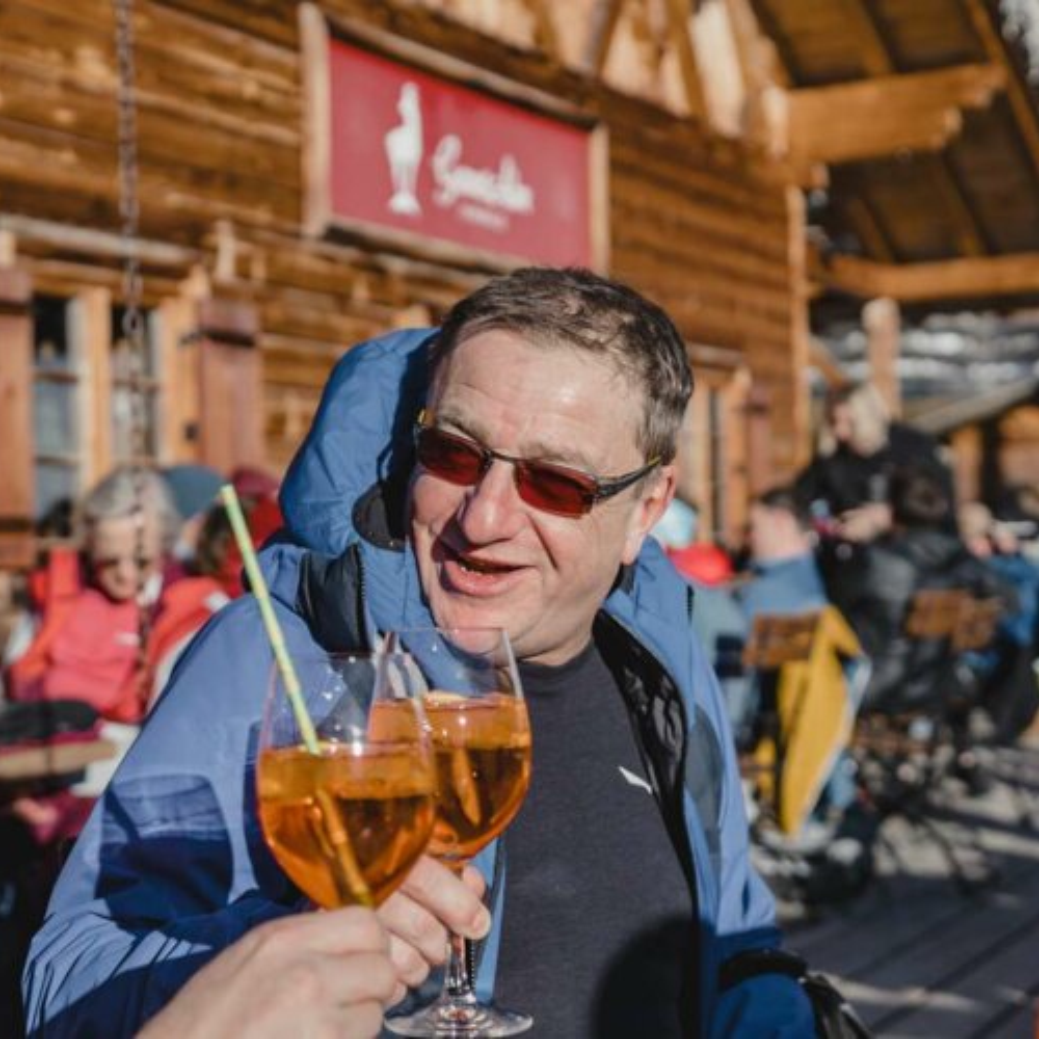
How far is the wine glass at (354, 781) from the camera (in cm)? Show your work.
Edges: (340, 655), (340, 909)
Actual span ≈ 21.1 cm
Apparent span = 909 − 655 = 254 px
Focal length ≈ 1790 px
Depth = focal length × actual span / apparent span = 1790 × 21.1 / 254 = 148.7 cm
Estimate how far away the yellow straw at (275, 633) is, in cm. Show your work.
Edges: (224, 483), (314, 752)
Actual span ≈ 23.8 cm
Apparent span = √((314 − 224)² + (752 − 483)²) = 284 px
Depth = focal length × actual span / apparent span = 1790 × 23.8 / 284 = 150.0 cm
